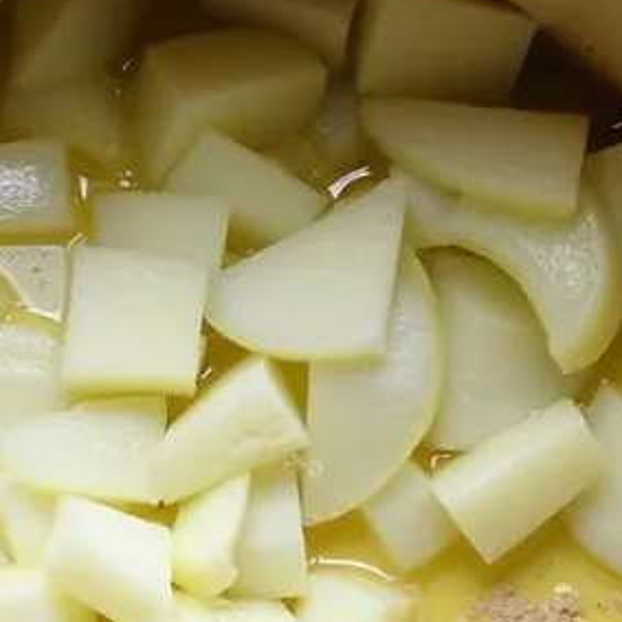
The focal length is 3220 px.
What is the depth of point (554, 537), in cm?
45.8
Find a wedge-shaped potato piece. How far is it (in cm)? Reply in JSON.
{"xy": [374, 405], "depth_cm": 45.0}
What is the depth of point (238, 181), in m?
0.45
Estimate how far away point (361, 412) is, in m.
0.45
